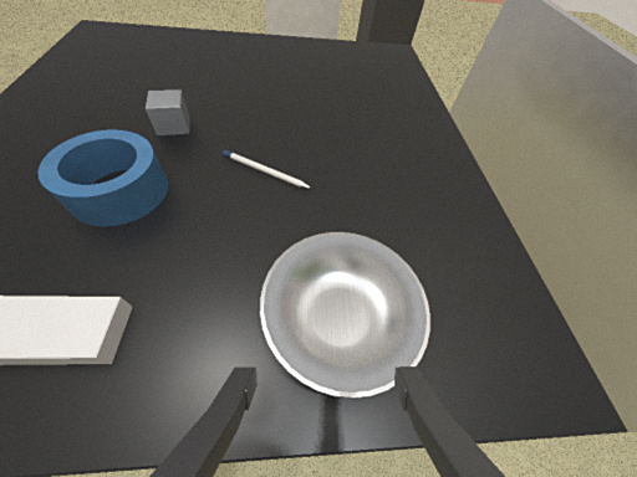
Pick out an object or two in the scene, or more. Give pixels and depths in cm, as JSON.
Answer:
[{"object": "pen", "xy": [265, 169], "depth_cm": 38.0}, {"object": "bowl", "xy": [344, 313], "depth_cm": 27.7}, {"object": "block", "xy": [61, 329], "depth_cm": 22.7}]

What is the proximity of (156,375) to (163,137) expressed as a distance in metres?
0.328

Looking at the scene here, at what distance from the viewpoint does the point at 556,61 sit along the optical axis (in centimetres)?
50.5

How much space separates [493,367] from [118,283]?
0.371m

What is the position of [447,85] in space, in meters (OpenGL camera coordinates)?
(1.113, 1.328, -2.422)

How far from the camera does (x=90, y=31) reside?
1.889ft

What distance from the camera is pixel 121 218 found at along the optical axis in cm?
31.1

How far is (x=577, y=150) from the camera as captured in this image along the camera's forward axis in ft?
1.534

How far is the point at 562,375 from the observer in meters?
0.265

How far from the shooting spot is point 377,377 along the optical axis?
0.754 feet

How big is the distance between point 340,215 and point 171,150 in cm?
25.6

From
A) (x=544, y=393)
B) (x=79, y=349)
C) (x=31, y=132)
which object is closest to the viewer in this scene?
(x=79, y=349)

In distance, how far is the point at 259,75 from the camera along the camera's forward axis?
21.06 inches

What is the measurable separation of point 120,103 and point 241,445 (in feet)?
1.670

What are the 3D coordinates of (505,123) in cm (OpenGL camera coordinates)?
(41.7, 25.6, -62.4)

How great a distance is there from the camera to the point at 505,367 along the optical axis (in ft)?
0.870

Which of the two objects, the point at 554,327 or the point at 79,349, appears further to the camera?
the point at 554,327

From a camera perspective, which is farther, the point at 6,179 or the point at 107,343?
the point at 6,179
